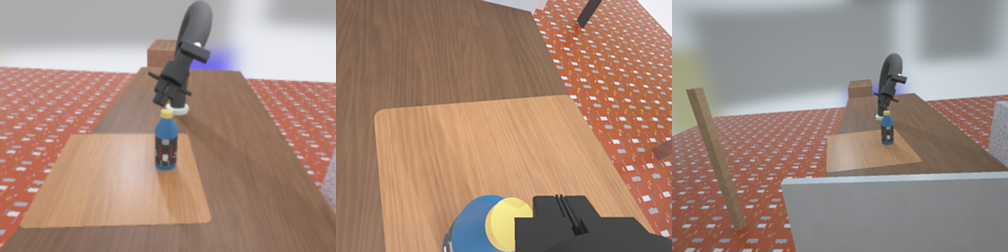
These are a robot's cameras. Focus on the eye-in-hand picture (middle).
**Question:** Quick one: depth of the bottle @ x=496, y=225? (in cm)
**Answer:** 12.6 centimetres

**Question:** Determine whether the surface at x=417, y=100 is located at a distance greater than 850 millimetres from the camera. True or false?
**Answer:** False

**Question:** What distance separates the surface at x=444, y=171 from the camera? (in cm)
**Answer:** 29.4 centimetres

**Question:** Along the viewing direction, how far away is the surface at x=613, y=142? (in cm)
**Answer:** 186.3 centimetres

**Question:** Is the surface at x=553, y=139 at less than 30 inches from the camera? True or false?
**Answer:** True

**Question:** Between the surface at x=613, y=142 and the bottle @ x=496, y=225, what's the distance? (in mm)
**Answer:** 1996 millimetres

